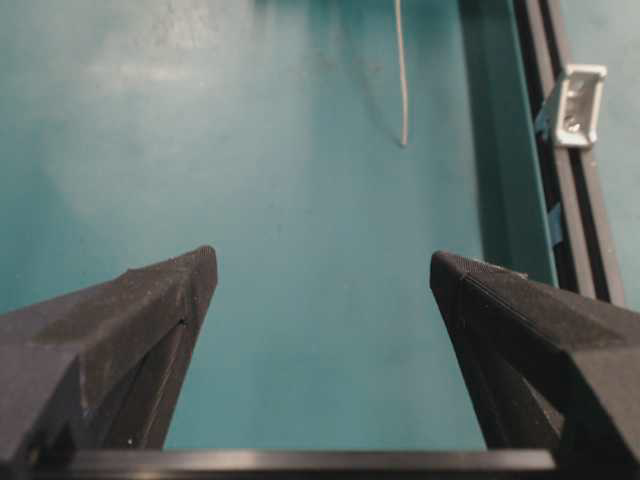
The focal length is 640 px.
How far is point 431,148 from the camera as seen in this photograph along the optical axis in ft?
1.136

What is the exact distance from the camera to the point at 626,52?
391 mm

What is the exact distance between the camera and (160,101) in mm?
356

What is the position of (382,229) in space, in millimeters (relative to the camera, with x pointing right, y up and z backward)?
(37, 3, -319)

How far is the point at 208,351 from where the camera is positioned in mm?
283

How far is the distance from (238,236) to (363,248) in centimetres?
6.2

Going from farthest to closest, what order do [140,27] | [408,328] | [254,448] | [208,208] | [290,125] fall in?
[140,27]
[290,125]
[208,208]
[408,328]
[254,448]

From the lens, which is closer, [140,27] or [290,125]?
[290,125]

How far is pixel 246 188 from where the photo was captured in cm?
32.9

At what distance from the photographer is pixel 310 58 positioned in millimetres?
378

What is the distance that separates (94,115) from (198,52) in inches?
2.87

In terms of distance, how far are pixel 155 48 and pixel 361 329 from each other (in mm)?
211

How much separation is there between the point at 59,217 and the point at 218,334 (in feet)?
0.337

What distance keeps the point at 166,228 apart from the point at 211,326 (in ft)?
0.190

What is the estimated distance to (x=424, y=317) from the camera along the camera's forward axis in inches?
11.63

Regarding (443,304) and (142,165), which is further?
(142,165)

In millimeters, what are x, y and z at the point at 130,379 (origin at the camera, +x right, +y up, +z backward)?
(-37, -30, -132)

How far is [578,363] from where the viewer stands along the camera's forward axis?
9.2cm

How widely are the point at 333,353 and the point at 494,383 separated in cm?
15.7

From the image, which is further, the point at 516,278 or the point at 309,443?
the point at 309,443

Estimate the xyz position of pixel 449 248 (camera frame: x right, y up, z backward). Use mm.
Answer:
(69, -7, -315)

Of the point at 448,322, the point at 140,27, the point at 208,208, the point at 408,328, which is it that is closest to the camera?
the point at 448,322

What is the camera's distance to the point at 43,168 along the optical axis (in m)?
0.330
